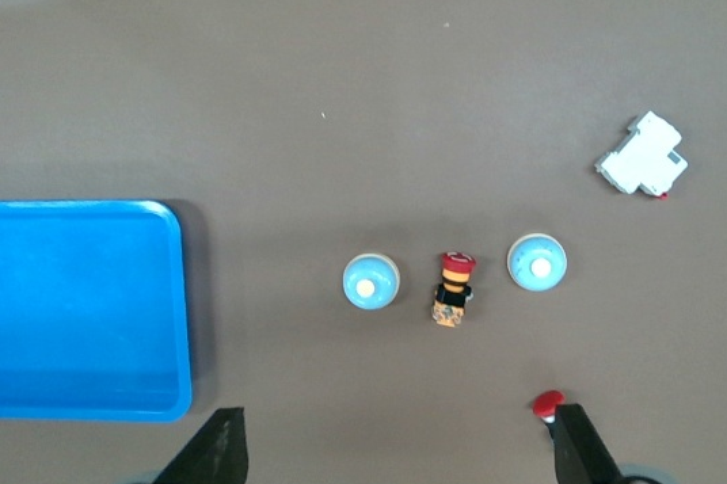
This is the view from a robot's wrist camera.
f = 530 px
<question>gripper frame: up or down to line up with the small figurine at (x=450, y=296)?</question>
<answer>down</answer>
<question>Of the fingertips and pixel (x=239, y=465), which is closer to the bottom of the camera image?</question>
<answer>pixel (x=239, y=465)</answer>
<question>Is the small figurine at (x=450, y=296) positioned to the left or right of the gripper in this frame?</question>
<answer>right</answer>
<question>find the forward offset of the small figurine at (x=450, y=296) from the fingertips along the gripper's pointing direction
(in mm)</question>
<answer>406</answer>
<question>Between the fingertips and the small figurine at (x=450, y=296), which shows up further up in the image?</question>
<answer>the small figurine at (x=450, y=296)</answer>
